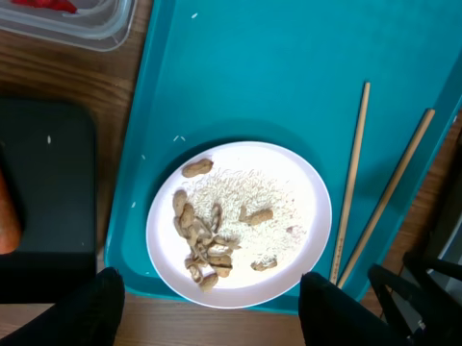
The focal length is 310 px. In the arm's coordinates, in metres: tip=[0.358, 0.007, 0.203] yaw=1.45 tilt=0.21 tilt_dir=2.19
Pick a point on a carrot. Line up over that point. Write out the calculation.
Carrot: at (1, 227)
Where the gripper would land: (177, 140)
Gap right in the picture ≈ -0.153 m
Gap up in the picture ≈ -0.067 m
Picture right, in the arm's axes = (cos(yaw), sin(yaw)) = (cos(1.45), sin(1.45)) = (0.121, 0.993)
Picture up, in the arm's axes = (-sin(yaw), cos(yaw)) = (-0.993, 0.121)
Move = gap right * picture right + gap up * picture up = -0.153 * (0.121, 0.993) + (-0.067) * (-0.993, 0.121) = (0.048, -0.160) m
Target = tip + move = (0.358, 0.007) + (0.048, -0.160) = (0.406, -0.153) m
Distance to move = sqrt(0.048^2 + (-0.160)^2) = 0.167 m
Lined up to begin with (within 0.02 m)? 0.167 >= 0.02, so no
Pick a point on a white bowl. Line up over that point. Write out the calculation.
White bowl: at (266, 158)
Where the gripper would land: (177, 140)
Gap right in the picture ≈ 0.085 m
Gap up in the picture ≈ -0.018 m
Picture right, in the arm's axes = (cos(yaw), sin(yaw)) = (cos(1.45), sin(1.45)) = (0.121, 0.993)
Picture up, in the arm's axes = (-sin(yaw), cos(yaw)) = (-0.993, 0.121)
Move = gap right * picture right + gap up * picture up = 0.085 * (0.121, 0.993) + (-0.018) * (-0.993, 0.121) = (0.028, 0.082) m
Target = tip + move = (0.358, 0.007) + (0.028, 0.082) = (0.386, 0.089) m
Distance to move = sqrt(0.028^2 + 0.082^2) = 0.087 m
Lined up to begin with (within 0.02 m)? 0.087 >= 0.02, so no
